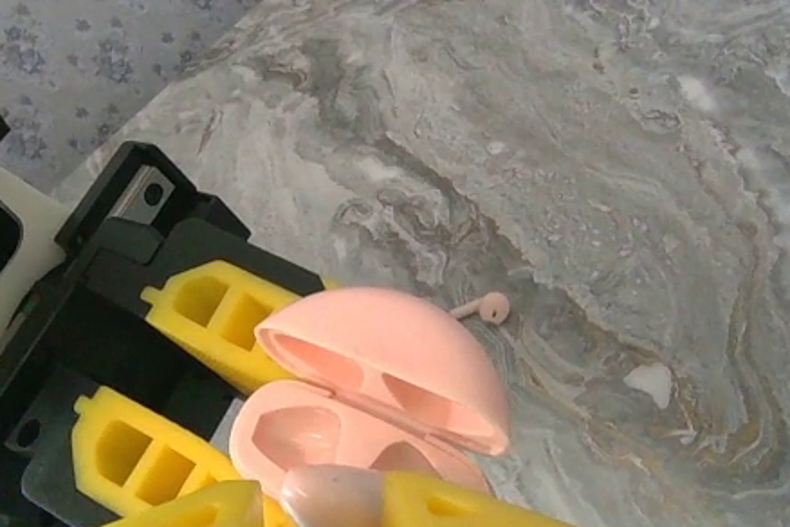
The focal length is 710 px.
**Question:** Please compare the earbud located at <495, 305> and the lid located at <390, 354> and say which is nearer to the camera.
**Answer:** the lid

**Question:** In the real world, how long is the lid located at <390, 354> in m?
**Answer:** 0.039 metres

